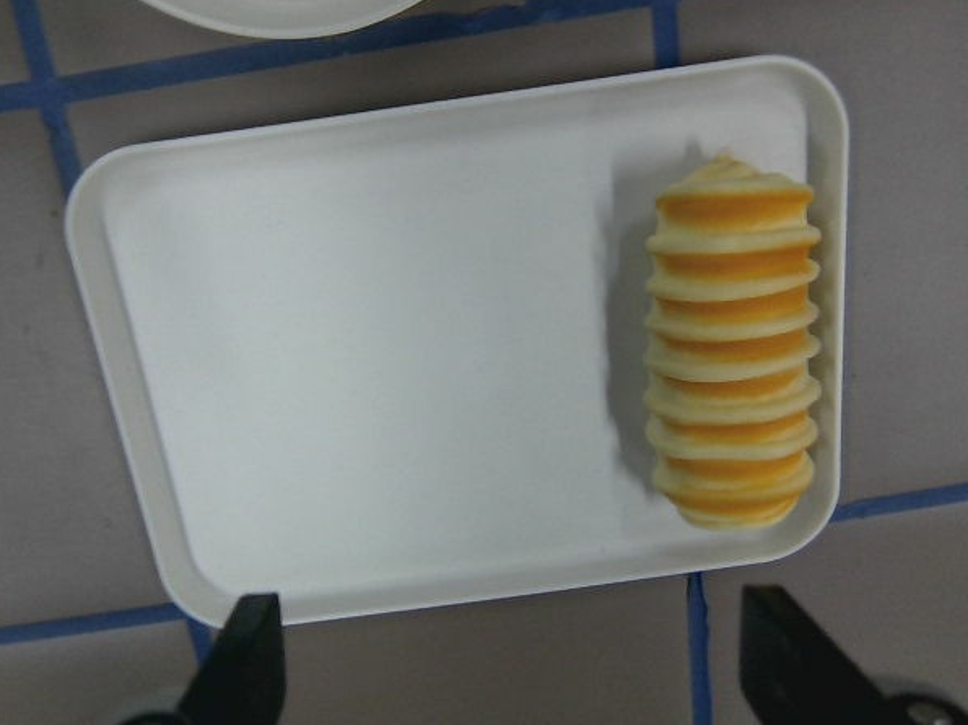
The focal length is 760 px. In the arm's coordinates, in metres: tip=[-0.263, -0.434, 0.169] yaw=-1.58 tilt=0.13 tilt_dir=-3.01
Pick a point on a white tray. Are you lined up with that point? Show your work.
White tray: pixel (368, 368)
Spot straight below the gripper: (470, 372)
Offset right in the picture ≈ -0.044 m
Offset up in the picture ≈ 0.004 m
Picture right, in the arm's axes = (cos(yaw), sin(yaw)) = (cos(-1.58), sin(-1.58)) = (-0.009, -1.000)
Picture up, in the arm's axes = (-sin(yaw), cos(yaw)) = (1.000, -0.009)
Move = offset right · picture right + offset up · picture up = -0.044 · (-0.009, -1.000) + 0.004 · (1.000, -0.009) = (0.004, 0.044) m
New position = tip + move = (-0.263, -0.434) + (0.004, 0.044) = (-0.259, -0.390) m
Distance to move = √(0.004² + 0.044²) = 0.044 m
Lined up (within 0.02 m)? 0.044 ≥ 0.02, so no
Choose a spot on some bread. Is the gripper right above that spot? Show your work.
Bread: pixel (732, 343)
Spot straight below the gripper: (470, 372)
Offset right in the picture ≈ 0.098 m
Offset up in the picture ≈ 0.021 m
Picture right, in the arm's axes = (cos(yaw), sin(yaw)) = (cos(-1.58), sin(-1.58)) = (-0.009, -1.000)
Picture up, in the arm's axes = (-sin(yaw), cos(yaw)) = (1.000, -0.009)
Move = offset right · picture right + offset up · picture up = 0.098 · (-0.009, -1.000) + 0.021 · (1.000, -0.009) = (0.020, -0.098) m
New position = tip + move = (-0.263, -0.434) + (0.020, -0.098) = (-0.243, -0.532) m
Distance to move = √(0.020² + (-0.098)²) = 0.100 m
Lined up (within 0.02 m)? 0.100 ≥ 0.02, so no
